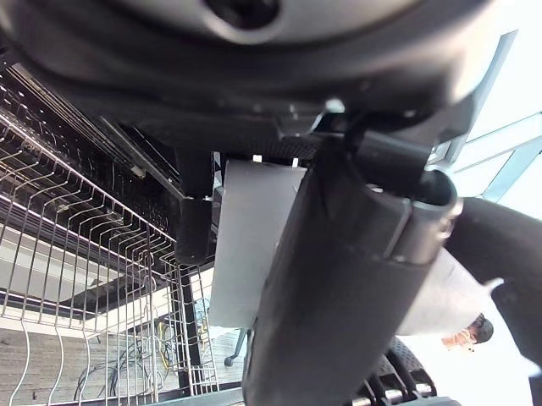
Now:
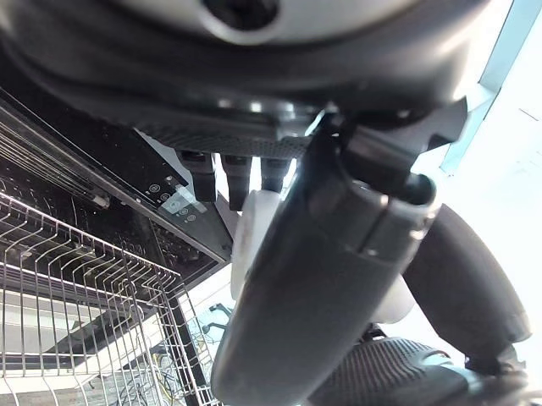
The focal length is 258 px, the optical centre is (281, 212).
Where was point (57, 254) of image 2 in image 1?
[89, 215]
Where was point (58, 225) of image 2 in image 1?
[94, 189]
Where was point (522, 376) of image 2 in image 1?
out of view
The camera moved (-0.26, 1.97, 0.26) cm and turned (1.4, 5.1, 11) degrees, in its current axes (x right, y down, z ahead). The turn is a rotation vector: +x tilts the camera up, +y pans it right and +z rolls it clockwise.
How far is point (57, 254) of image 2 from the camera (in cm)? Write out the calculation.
Match in image 1: (89, 215)
Lens distortion: small
Corrected for the turn = (89, 215) rotated by (-1.4, -5.1, -11) degrees = (55, 263)
Shift in y = 263 − 254 = 9 px, too small to triangulate
Estimated depth ≈ 40.1 cm
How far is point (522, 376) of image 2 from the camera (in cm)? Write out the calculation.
Match in image 1: out of view, so can't triangulate
Estimated depth ≈ 9.2 cm
